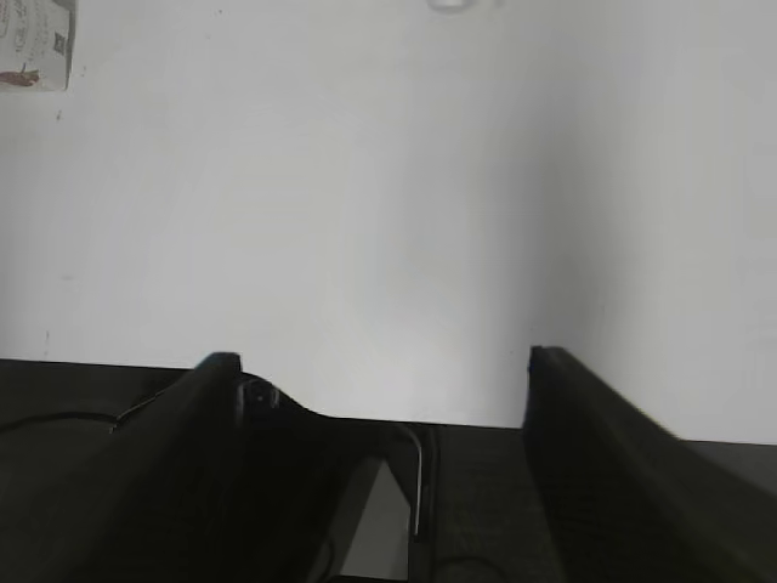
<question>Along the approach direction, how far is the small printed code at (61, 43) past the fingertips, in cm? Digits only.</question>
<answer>30.2</answer>
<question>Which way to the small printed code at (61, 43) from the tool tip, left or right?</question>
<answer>left</answer>
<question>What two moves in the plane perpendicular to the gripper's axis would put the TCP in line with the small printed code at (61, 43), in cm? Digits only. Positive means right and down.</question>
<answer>(-19.5, -4.7)</answer>
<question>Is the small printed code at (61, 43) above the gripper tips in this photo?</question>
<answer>yes</answer>
